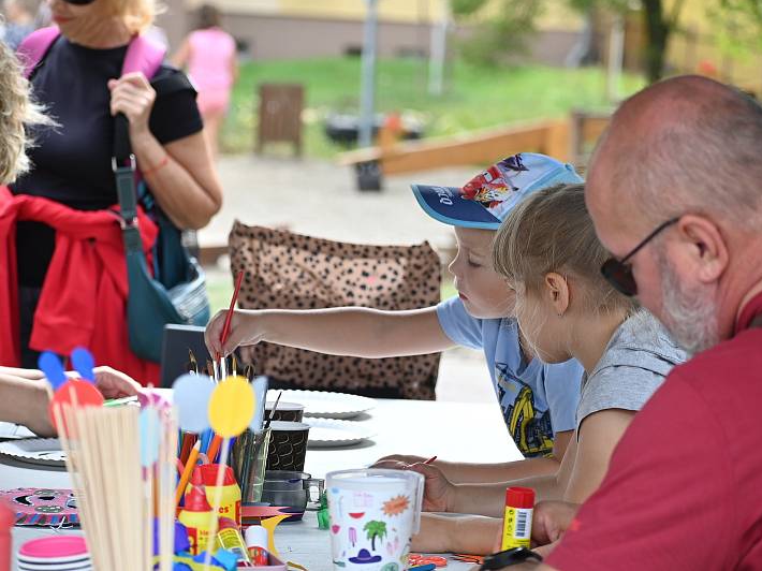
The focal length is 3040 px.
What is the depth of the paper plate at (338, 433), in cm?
361.6
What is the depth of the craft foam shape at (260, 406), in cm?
278.6
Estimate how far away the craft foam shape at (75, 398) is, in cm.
265.0
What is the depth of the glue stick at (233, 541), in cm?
291.1
